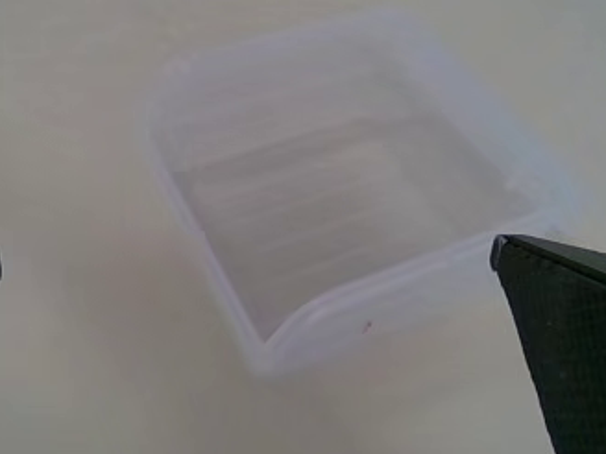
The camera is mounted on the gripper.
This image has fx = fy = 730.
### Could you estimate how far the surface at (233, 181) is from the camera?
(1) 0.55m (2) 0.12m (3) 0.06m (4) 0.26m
(4) 0.26m

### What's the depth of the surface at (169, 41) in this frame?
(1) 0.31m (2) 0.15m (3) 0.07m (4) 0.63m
(1) 0.31m

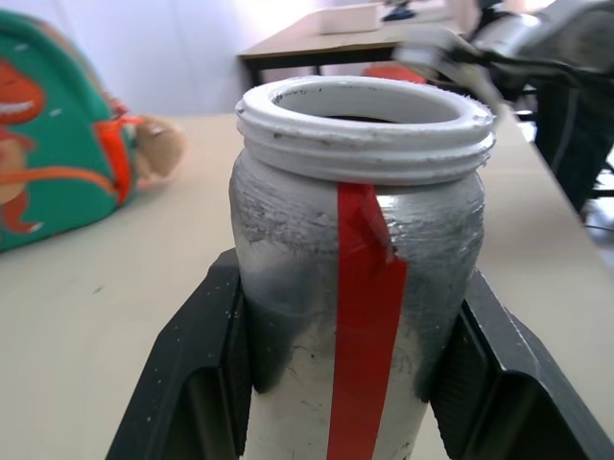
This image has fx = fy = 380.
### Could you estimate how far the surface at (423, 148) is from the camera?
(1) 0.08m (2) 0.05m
(2) 0.05m

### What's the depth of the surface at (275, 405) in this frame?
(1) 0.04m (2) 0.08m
(2) 0.08m

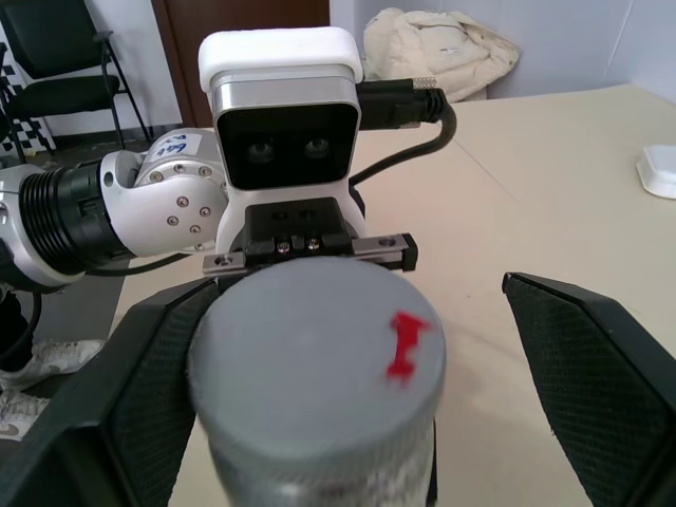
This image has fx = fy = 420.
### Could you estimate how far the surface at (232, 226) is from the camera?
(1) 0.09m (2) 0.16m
(2) 0.16m

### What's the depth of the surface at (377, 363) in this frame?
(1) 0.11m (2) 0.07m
(2) 0.07m

